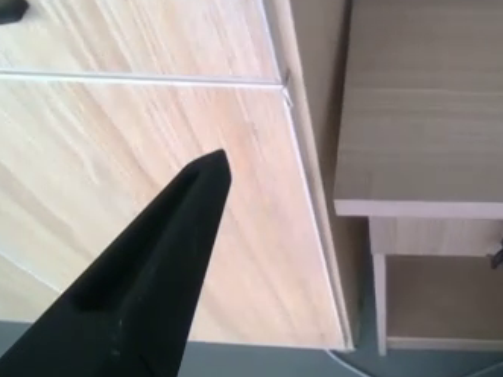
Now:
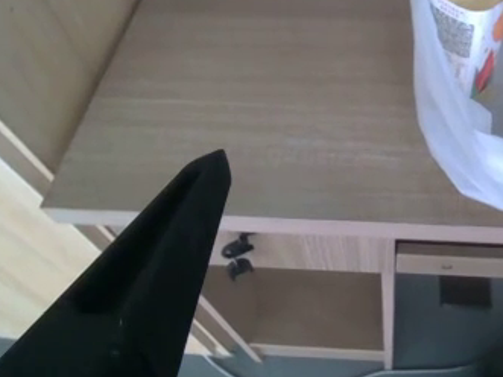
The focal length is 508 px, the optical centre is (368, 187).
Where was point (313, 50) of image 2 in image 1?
out of view
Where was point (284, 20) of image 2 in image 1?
out of view
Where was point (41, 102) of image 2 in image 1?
[321, 94]
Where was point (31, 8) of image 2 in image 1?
out of view
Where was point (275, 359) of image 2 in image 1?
[400, 352]
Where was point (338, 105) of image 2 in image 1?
out of view
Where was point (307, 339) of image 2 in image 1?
[443, 331]
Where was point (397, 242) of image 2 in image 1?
out of view
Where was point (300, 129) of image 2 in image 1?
out of view
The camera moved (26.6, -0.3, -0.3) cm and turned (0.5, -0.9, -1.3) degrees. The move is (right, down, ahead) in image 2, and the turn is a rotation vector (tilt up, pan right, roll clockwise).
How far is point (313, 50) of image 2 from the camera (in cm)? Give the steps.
Match in image 1: out of view, so can't triangulate
Depth by eye ≈ 54.7 cm
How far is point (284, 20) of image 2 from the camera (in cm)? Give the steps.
Match in image 1: out of view, so can't triangulate
Depth by eye ≈ 57.6 cm
